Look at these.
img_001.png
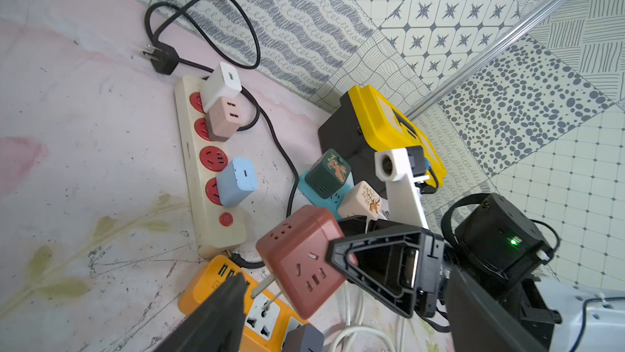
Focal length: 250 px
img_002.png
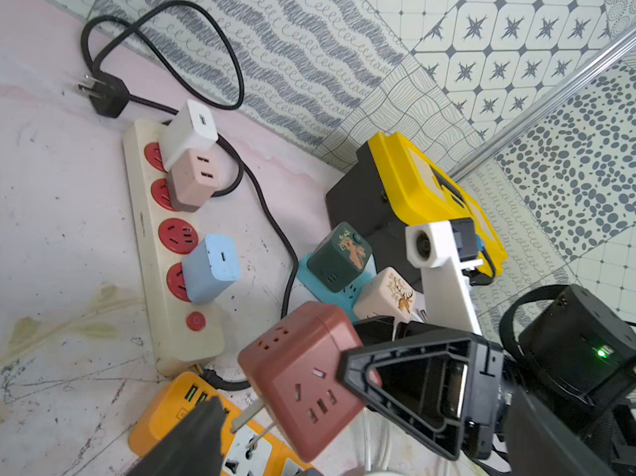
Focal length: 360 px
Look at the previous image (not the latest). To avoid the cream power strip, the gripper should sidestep right.
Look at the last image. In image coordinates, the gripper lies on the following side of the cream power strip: right.
